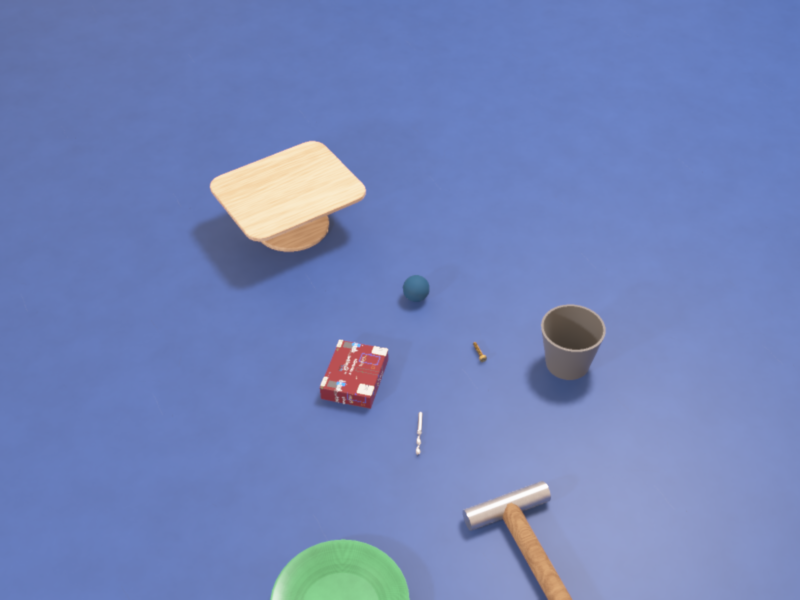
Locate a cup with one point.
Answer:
(571, 335)

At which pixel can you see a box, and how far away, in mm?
(354, 374), 1403 mm

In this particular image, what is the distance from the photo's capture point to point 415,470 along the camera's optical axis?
4.335ft

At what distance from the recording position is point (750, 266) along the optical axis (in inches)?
62.05

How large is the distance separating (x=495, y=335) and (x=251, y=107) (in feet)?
2.348

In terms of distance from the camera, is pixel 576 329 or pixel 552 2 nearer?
pixel 576 329

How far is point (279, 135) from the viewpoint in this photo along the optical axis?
6.007 ft

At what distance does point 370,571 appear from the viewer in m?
1.211

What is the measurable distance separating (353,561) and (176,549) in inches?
8.71

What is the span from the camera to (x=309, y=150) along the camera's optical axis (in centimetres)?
166.1

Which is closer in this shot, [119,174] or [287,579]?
[287,579]

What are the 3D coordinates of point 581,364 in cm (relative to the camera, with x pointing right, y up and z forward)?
(25.0, -8.9, 139.1)

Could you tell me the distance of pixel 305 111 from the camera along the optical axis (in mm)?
1881

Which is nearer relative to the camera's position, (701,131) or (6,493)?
(6,493)

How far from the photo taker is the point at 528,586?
1.204m

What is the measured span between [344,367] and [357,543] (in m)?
0.276

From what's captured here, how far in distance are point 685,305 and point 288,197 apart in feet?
2.064

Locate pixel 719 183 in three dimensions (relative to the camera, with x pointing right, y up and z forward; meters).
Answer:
(0.543, 0.198, 1.717)

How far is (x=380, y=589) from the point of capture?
1.196m
